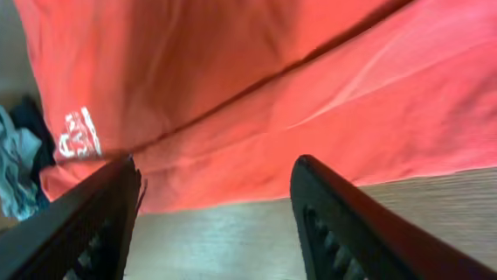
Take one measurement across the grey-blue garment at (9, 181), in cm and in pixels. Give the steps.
Physical size ~ 20.8 cm
Opposite edges: (9, 215), (11, 120)
Size in the image = sqrt((11 - 9)**2 + (215 - 120)**2) = 95 px
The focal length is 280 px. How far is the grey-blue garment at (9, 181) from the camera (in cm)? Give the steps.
Depth = focal length * physical size / size in the image = 280 * 20.8 / 95 = 61.3 cm
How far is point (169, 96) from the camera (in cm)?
31.3
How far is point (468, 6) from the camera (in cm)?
14.5
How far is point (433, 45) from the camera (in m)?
0.159
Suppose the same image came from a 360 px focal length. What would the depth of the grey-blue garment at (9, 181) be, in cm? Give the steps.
Depth = focal length * physical size / size in the image = 360 * 20.8 / 95 = 78.8 cm
